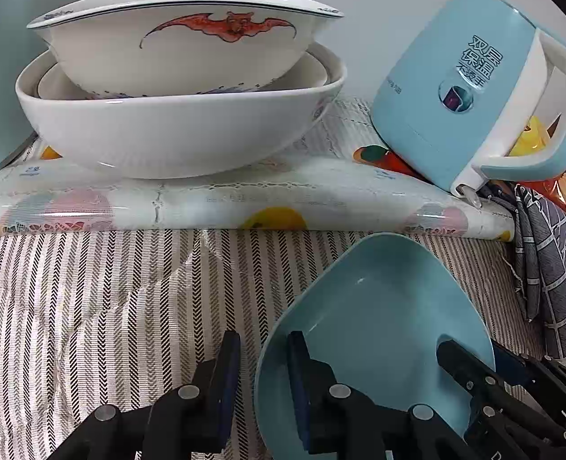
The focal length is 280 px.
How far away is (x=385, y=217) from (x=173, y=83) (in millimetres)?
136

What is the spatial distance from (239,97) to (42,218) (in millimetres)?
117

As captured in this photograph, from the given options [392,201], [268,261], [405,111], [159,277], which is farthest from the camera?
[405,111]

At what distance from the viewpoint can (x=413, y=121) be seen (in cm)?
20.5

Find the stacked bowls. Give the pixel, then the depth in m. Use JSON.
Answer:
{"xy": [177, 106], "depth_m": 0.078}

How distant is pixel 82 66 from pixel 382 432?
6.72 inches

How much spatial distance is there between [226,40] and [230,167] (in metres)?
0.063

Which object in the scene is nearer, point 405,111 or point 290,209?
point 290,209

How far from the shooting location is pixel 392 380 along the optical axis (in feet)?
0.408

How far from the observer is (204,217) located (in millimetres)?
134

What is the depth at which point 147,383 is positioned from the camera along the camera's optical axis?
97 millimetres

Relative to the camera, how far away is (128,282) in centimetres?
11.8

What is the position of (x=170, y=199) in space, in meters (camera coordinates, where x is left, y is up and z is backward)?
(0.055, 0.016, -0.127)

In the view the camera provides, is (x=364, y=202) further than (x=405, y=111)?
No

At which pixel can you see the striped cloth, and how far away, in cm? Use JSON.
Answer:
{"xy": [66, 317], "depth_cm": 9.9}

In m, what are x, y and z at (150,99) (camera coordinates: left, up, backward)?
(0.040, 0.043, -0.073)

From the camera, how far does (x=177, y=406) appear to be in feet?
0.201

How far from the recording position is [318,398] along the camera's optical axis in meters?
0.071

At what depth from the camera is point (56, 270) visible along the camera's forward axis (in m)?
0.108
